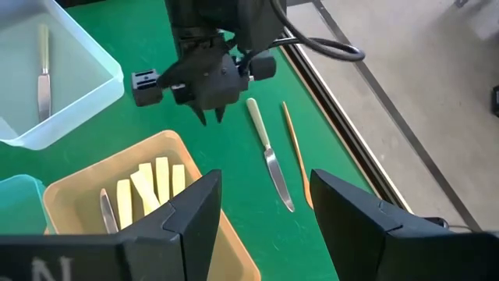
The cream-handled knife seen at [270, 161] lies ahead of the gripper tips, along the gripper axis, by 12.5in.
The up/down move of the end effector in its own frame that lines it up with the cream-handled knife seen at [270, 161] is 5.6in down.
